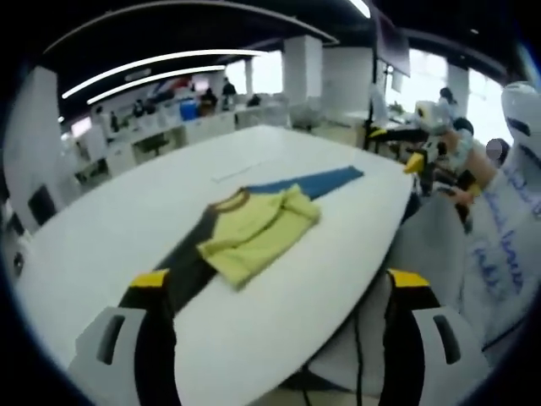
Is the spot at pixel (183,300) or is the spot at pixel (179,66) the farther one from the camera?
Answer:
The spot at pixel (179,66).
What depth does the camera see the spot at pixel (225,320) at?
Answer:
Approximately 9.6 inches.
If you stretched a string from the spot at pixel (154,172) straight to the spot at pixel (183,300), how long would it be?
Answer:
Approximately 28.3 inches.
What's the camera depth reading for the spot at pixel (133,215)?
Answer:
Approximately 18.3 inches.
